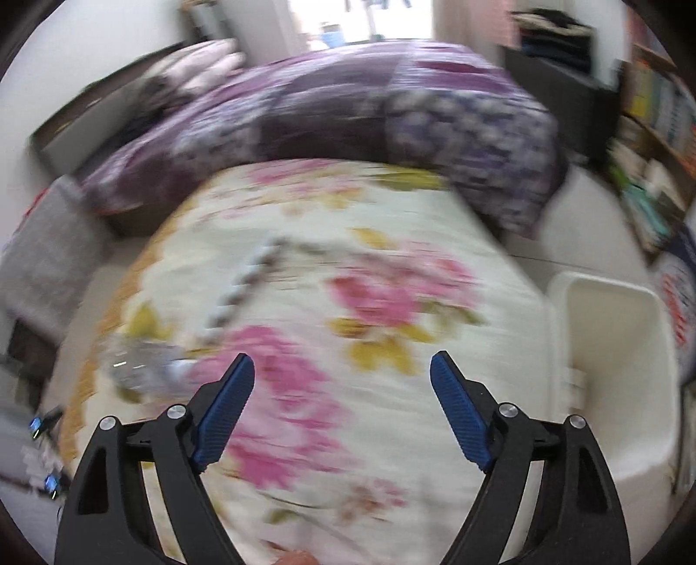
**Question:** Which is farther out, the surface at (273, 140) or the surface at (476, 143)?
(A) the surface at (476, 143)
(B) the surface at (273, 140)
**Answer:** (B) the surface at (273, 140)

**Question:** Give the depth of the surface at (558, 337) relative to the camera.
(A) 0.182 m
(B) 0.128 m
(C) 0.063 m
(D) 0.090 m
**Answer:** (A) 0.182 m

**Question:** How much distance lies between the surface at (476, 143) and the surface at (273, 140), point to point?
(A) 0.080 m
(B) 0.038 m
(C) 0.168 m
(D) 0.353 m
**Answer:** (D) 0.353 m

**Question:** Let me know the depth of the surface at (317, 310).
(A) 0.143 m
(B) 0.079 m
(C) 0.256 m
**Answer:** (C) 0.256 m

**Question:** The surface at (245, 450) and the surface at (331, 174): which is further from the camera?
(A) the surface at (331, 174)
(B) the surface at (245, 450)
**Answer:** (A) the surface at (331, 174)

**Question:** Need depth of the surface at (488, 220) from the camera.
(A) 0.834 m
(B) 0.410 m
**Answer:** (B) 0.410 m

